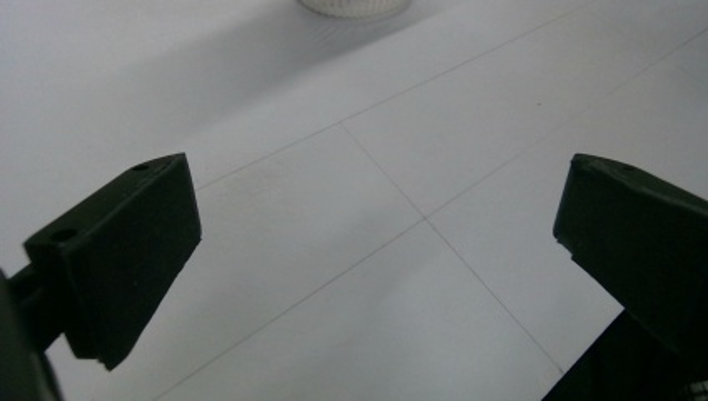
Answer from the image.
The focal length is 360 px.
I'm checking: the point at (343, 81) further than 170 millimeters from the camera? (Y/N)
Y
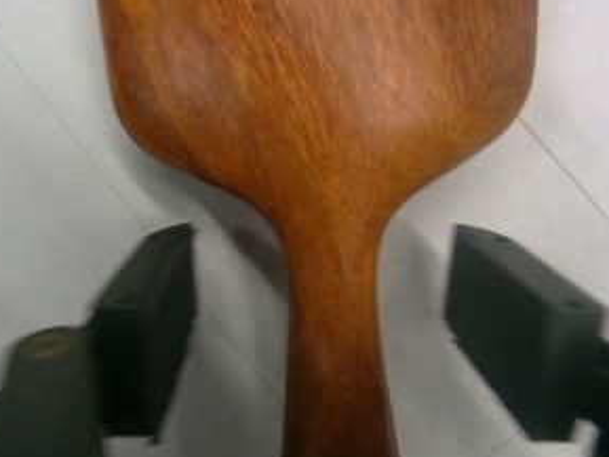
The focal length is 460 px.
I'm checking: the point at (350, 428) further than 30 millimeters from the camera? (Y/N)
Y
